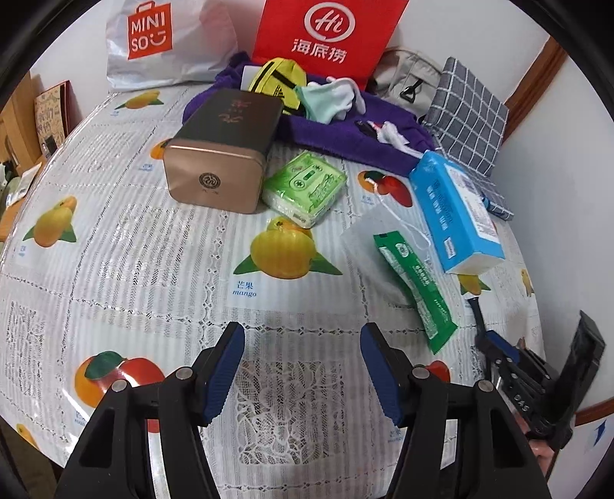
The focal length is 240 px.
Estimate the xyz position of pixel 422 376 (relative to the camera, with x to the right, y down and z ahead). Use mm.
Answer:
(43, 39, 71)

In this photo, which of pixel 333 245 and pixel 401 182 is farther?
pixel 401 182

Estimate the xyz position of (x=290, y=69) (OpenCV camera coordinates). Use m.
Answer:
(-0.017, -0.277, 0.246)

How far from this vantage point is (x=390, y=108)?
370 millimetres

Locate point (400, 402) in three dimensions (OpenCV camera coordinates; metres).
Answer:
(0.032, 0.045, 0.065)

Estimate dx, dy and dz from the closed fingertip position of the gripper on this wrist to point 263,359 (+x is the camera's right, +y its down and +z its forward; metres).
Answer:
(-0.027, 0.028, 0.022)

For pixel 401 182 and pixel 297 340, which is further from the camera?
pixel 401 182

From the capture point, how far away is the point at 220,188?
0.564ft

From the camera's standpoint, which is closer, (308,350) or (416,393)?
(416,393)

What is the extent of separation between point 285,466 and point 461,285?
0.879 feet

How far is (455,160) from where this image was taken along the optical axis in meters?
0.401

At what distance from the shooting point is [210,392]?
6.9cm

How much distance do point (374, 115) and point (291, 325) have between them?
1.344ft

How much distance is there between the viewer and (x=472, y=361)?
201mm

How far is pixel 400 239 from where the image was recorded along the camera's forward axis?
23.8cm

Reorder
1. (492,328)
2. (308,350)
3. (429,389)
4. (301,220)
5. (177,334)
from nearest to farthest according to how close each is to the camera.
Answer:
(429,389)
(177,334)
(308,350)
(301,220)
(492,328)

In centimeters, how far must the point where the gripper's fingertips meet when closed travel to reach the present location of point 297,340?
3.9

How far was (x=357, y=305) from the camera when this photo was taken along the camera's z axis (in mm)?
191

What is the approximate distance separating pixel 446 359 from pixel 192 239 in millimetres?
262

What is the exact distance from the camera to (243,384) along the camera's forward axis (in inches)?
5.52

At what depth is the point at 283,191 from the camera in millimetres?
192

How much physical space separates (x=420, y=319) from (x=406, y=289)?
0.033m

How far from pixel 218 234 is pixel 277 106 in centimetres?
14.0

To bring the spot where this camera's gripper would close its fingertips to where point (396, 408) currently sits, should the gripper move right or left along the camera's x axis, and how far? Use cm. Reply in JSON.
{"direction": "right", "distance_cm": 3.2}

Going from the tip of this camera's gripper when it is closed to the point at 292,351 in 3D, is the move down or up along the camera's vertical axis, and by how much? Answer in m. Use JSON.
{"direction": "down", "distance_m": 0.025}

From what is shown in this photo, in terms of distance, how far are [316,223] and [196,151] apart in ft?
0.408

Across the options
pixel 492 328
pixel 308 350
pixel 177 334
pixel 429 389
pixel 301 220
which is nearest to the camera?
pixel 429 389
